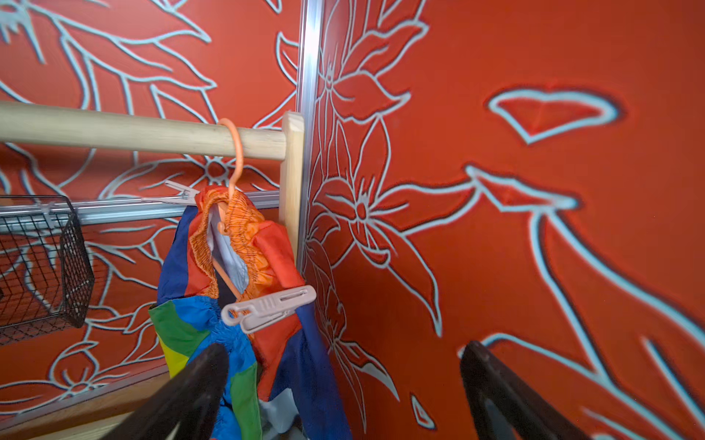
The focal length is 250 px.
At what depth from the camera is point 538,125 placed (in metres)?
0.190

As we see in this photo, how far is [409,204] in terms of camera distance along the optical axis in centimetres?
31.9

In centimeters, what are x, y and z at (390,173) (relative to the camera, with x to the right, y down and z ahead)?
(6.3, -5.5, 34.7)

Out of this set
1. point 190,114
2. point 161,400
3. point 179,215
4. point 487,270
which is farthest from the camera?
point 179,215

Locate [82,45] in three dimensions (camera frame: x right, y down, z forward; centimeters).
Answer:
(-37.7, -22.7, 35.3)

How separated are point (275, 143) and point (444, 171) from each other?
0.183 metres

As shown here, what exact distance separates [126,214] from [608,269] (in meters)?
0.635

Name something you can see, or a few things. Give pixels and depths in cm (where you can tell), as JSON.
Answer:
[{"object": "orange plastic hanger", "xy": [239, 152]}, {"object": "pale pink plastic clothespin", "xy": [267, 306], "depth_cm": 17.5}]

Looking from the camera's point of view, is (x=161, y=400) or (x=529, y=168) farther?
(x=529, y=168)

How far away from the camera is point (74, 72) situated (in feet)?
1.177

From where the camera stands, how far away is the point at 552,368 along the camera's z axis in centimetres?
19.9

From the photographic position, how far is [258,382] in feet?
0.753

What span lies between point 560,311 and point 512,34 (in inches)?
8.20

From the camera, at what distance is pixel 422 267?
0.311 meters

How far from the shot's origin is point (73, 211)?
0.391 metres

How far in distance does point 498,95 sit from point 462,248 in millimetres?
137

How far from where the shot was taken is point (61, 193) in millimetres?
402

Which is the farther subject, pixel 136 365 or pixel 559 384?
pixel 136 365
